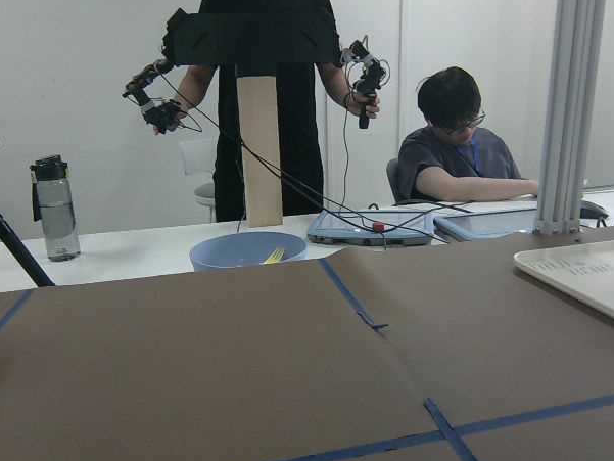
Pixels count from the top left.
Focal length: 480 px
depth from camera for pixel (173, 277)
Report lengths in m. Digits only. 0.663
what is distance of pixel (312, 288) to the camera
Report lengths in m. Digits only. 0.605
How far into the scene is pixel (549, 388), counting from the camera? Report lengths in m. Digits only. 0.387
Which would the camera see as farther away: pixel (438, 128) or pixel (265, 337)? pixel (438, 128)
